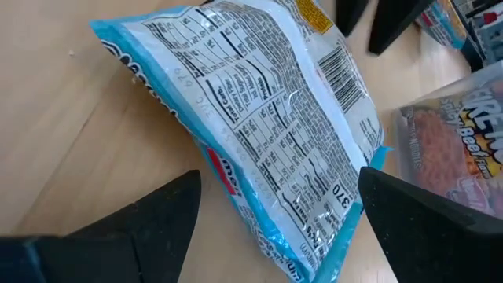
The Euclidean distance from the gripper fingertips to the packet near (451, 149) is 0.156 m.
